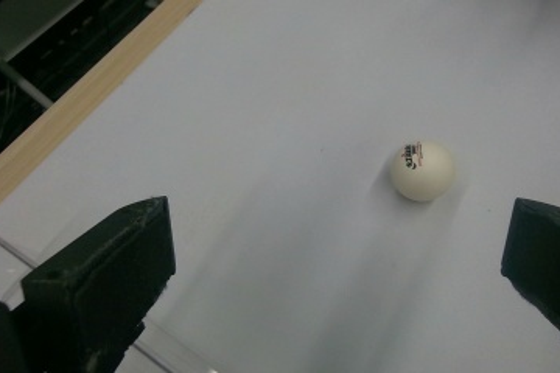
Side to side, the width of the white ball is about 3.8 centimetres.
